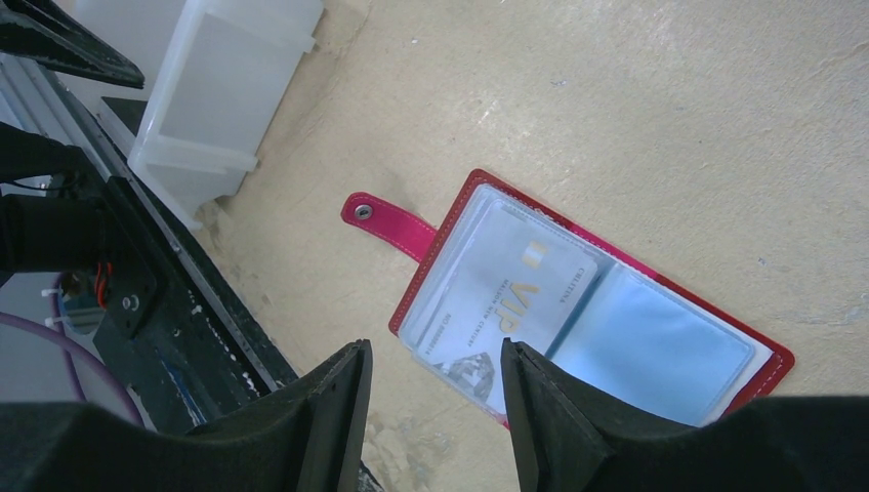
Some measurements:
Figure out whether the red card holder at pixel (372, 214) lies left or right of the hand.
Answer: My answer: left.
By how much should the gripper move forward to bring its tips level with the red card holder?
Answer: 11.0 centimetres forward.
